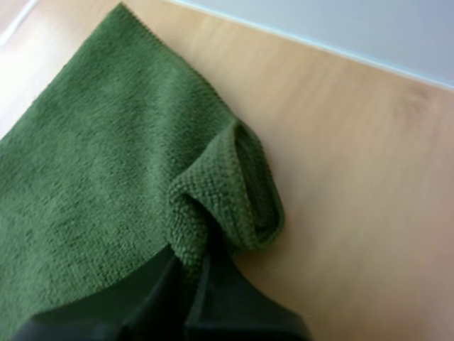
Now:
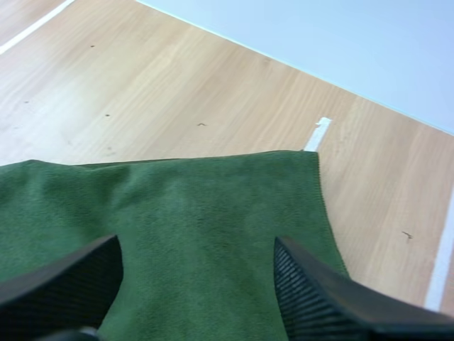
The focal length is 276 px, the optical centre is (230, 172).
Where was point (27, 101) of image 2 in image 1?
out of view
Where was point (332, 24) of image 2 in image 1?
out of view
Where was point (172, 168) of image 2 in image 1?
out of view
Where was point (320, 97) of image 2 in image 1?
out of view
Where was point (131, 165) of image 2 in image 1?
out of view
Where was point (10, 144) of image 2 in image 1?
out of view
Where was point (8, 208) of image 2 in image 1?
out of view
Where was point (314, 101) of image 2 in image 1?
out of view
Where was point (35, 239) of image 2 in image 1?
out of view
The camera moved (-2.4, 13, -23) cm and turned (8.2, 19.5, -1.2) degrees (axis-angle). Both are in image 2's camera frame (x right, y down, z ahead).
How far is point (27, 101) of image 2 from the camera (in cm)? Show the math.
Same point in image 1: out of view, so can't triangulate
Depth ≈ 34.8 cm
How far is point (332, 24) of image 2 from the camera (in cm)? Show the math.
Same point in image 1: out of view, so can't triangulate
Depth ≈ 41.8 cm
